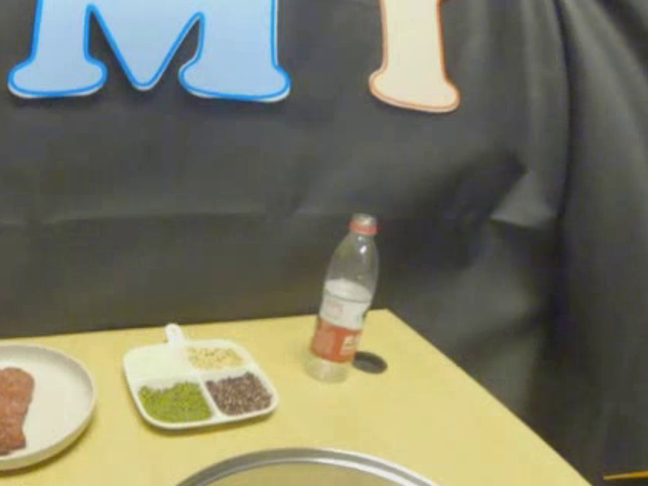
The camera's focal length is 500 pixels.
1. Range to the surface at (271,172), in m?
0.697 m
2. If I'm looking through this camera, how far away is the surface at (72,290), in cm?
58.7 cm
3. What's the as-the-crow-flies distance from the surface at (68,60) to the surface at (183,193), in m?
0.252 m
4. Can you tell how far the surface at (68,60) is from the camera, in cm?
50.1 cm
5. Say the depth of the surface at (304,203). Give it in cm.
74.0 cm
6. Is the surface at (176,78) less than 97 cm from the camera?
yes
